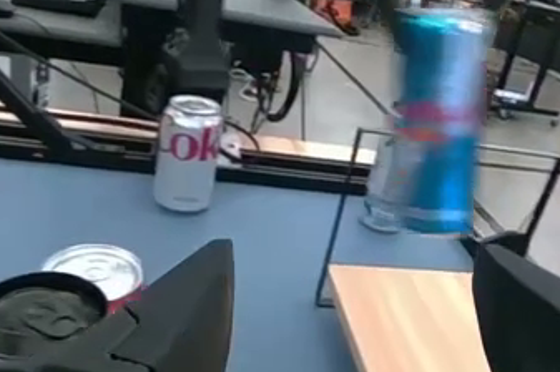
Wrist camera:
The lateral shift required before the jaws line up with the slim blue-and-silver can near (442, 117) is 7 cm right.
Looking down the gripper's axis, the fingertips are behind the slim blue-and-silver can near (442, 117) by 22 cm.
